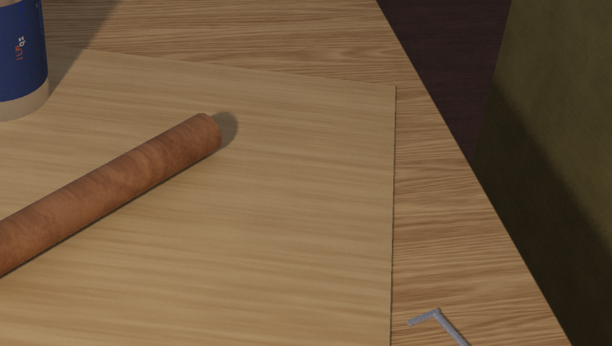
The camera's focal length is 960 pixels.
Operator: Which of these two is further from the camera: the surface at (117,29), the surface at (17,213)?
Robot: The surface at (117,29).
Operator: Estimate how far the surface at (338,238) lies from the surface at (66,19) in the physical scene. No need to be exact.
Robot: 12 inches.
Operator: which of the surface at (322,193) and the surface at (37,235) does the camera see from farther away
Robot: The surface at (322,193).
